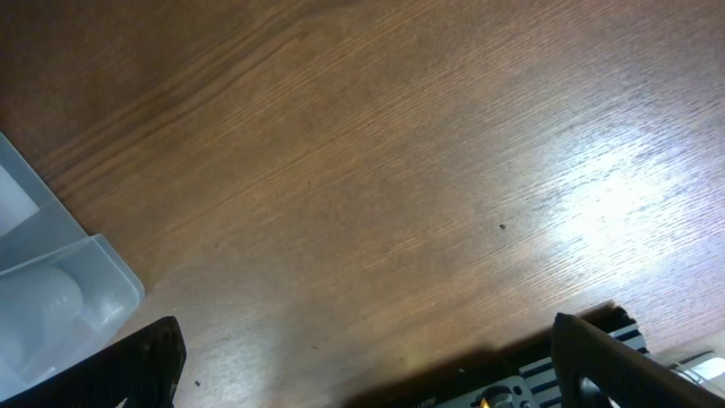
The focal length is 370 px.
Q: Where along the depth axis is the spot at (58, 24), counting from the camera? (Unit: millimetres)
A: 269 millimetres.
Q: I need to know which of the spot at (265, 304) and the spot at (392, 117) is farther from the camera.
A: The spot at (265, 304).
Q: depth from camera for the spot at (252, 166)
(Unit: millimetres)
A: 294 millimetres.
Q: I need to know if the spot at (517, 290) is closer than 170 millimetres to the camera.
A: No.
